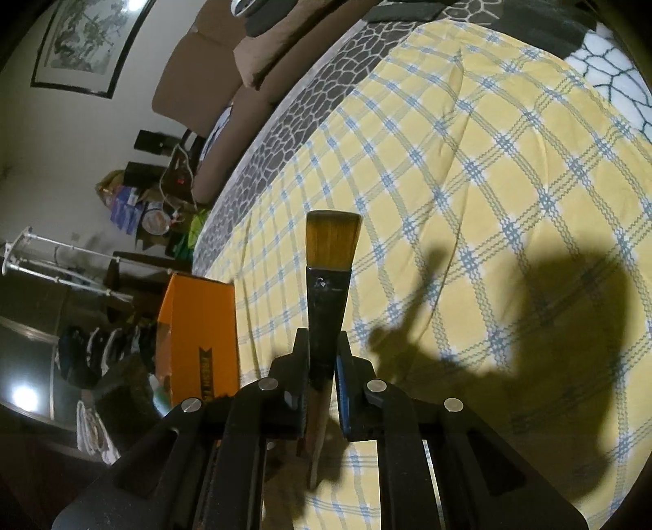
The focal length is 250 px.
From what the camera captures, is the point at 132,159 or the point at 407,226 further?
the point at 132,159

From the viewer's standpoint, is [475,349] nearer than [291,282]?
Yes

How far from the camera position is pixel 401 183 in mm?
165

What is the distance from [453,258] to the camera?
12.7 cm

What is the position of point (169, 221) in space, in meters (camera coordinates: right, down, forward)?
(-1.032, -0.339, 1.474)

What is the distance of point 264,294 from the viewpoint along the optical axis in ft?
0.928

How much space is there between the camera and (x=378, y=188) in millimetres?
181

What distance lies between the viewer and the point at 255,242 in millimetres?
330

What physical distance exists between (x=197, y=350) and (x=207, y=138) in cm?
150.3

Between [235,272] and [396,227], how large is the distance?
0.264 meters

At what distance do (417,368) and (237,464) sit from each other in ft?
0.375

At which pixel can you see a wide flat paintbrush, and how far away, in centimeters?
(330, 253), 8.2 centimeters

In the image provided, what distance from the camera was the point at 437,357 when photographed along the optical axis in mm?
122

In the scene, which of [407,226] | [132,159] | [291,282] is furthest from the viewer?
[132,159]

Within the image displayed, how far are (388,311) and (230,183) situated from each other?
49.4 cm

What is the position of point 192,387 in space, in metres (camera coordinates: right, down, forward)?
(-0.149, 0.135, 0.243)

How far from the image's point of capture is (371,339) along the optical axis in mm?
159

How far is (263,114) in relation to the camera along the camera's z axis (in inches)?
30.94
